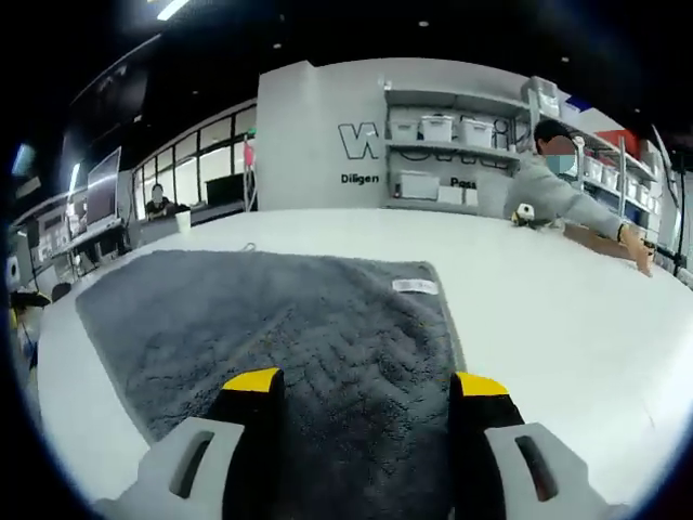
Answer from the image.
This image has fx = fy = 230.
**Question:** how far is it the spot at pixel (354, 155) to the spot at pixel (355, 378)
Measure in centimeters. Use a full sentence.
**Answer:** The Euclidean distance from the spot at pixel (354, 155) to the spot at pixel (355, 378) measures 274.5 cm.

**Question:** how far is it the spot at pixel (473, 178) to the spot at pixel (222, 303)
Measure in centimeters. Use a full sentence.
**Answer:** The Euclidean distance from the spot at pixel (473, 178) to the spot at pixel (222, 303) measures 274.9 cm.

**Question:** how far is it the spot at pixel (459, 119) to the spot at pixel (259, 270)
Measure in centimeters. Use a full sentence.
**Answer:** The Euclidean distance from the spot at pixel (459, 119) to the spot at pixel (259, 270) measures 275.2 cm.

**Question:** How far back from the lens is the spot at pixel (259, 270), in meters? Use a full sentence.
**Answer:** The spot at pixel (259, 270) is at a depth of 0.312 m.

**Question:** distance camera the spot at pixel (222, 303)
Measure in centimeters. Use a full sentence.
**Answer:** The depth of the spot at pixel (222, 303) is 22.0 cm.

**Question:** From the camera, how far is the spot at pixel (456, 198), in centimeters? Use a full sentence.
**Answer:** The spot at pixel (456, 198) has a depth from the camera of 201.9 cm.

